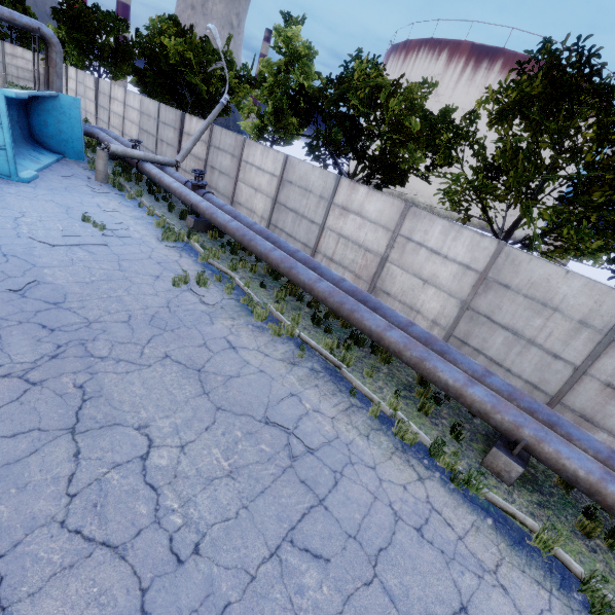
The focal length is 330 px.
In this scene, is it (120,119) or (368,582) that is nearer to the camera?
(368,582)

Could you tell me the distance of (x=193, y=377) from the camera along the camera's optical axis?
19.9 feet

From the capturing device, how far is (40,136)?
15500mm

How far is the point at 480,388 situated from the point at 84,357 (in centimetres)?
733

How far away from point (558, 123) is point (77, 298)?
12098 millimetres

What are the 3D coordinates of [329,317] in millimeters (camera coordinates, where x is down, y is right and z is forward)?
(293, 668, 9849)

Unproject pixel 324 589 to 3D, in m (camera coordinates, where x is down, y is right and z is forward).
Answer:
(3.25, 0.20, 3.79)

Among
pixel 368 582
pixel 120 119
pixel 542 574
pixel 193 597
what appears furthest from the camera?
pixel 120 119

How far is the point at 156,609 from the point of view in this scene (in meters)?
3.21

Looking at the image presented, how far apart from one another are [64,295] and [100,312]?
90cm

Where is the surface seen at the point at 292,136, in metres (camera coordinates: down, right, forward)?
(-11.47, -0.99, 22.05)

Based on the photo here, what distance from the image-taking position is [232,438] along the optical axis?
17.0ft

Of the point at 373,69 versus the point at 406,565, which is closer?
the point at 406,565

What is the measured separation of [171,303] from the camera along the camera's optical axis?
7.99 m

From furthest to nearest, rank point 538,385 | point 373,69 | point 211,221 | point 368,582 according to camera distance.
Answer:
point 373,69 > point 211,221 > point 538,385 > point 368,582

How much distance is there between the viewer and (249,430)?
5.43 m

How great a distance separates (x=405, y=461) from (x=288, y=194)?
35.2 feet

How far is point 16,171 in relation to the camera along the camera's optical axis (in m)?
11.6

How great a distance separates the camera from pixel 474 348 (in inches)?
359

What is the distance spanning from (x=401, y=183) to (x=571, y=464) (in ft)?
45.9

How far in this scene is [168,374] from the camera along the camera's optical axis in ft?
19.5

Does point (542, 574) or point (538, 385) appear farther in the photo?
point (538, 385)

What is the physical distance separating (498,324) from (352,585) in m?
7.10
